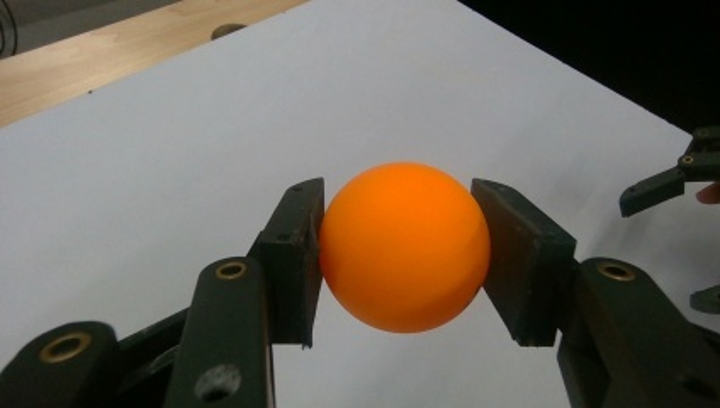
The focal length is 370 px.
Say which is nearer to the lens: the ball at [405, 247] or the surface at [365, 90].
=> The ball at [405, 247].
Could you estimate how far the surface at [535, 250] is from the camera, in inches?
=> Approx. 2.9 inches.
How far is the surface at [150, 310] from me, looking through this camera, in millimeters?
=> Approx. 211 millimeters.
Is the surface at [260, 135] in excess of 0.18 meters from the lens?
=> Yes.
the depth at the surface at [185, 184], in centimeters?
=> Approx. 26.0 centimeters.
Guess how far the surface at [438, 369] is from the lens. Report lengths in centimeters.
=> Approx. 21.8 centimeters.
